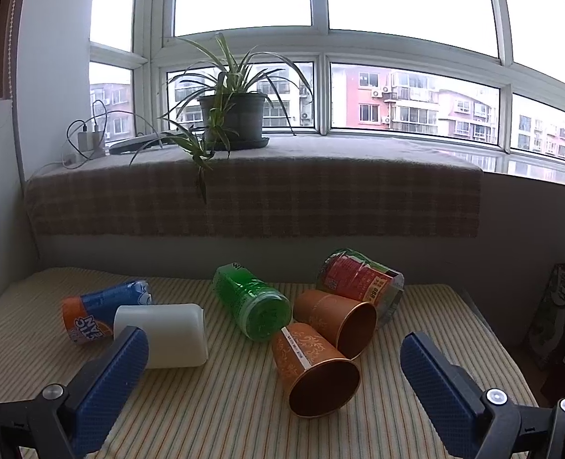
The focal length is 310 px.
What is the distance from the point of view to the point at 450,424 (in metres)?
0.063

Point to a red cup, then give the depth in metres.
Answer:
[359,280], 0.366 metres

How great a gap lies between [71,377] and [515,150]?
1.821 m

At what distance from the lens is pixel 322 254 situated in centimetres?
52.3

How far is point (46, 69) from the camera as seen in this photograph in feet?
1.671

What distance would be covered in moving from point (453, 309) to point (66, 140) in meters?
0.943

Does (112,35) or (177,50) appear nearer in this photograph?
(112,35)

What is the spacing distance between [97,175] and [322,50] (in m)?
0.996

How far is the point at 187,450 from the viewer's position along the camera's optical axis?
0.682 feet

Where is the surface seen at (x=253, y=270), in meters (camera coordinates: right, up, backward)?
(-0.051, -0.073, -0.536)

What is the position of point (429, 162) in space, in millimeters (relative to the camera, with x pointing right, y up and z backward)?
(251, 115, -469)

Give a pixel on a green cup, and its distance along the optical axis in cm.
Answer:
(258, 308), 33.8 cm

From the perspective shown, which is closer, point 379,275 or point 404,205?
point 379,275

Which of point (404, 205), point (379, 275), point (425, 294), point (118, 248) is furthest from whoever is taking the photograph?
point (118, 248)

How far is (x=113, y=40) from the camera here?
2.820 feet

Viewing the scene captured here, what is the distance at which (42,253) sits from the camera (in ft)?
1.823

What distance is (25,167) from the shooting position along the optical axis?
0.502m

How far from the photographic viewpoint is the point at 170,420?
0.783 feet

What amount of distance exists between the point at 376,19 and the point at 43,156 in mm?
1327
